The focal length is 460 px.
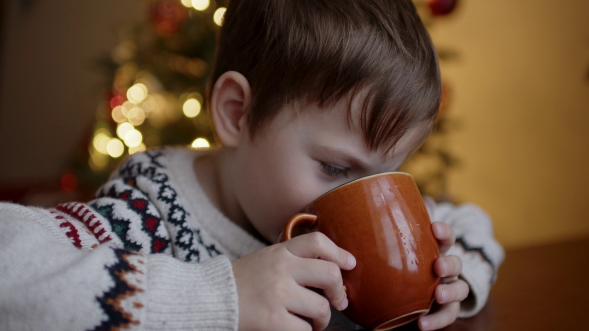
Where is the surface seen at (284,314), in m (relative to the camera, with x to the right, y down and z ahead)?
(-0.01, 0.17, 0.53)

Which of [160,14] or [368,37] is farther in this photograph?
[160,14]

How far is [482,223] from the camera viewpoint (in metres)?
1.01

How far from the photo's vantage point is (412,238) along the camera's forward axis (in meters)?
0.59

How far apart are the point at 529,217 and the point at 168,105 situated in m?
2.14

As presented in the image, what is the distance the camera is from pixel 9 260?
507 mm

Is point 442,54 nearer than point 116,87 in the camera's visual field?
Yes

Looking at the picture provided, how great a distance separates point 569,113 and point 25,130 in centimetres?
422

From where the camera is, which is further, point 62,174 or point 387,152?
point 62,174

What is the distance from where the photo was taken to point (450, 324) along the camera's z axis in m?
0.68

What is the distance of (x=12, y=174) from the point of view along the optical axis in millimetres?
4223

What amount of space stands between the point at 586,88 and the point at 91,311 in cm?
257

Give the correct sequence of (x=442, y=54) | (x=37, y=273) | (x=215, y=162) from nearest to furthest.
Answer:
(x=37, y=273), (x=215, y=162), (x=442, y=54)

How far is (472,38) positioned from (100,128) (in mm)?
2325

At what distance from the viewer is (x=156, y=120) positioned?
100 inches

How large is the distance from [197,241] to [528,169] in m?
2.40

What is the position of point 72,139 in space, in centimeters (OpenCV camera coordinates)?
(-193, -23, 404)

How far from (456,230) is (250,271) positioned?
55 centimetres

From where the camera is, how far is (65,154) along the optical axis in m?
4.05

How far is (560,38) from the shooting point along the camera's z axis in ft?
7.89

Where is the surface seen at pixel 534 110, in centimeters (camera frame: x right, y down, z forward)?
(133, -31, 257)

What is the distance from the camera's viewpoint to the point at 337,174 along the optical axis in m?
0.75

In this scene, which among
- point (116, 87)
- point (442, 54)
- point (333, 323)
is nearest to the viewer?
point (333, 323)
